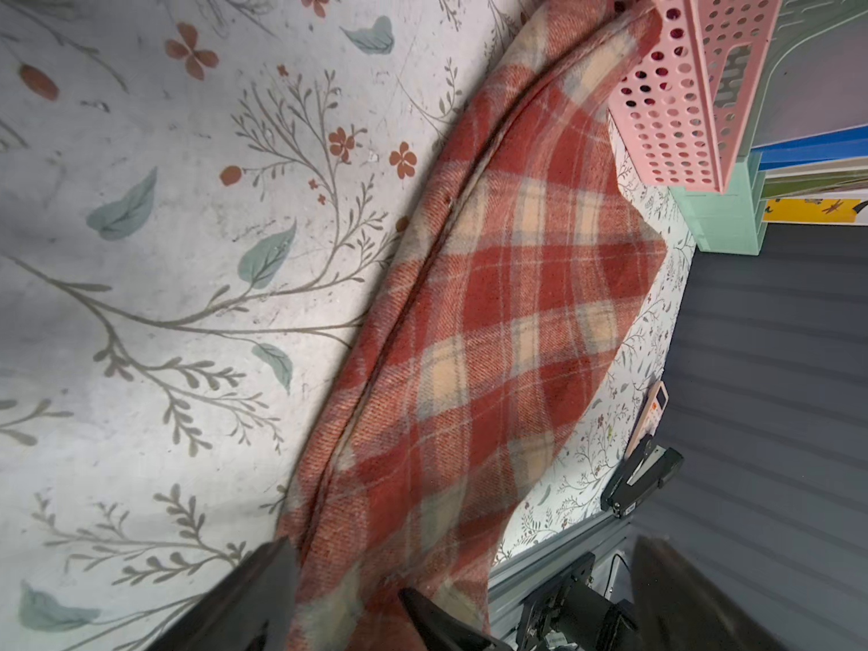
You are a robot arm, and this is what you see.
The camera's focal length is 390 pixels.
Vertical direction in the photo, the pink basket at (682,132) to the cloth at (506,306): down.
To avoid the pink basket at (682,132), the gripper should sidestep left.
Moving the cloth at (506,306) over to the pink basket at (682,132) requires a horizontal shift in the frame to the right.
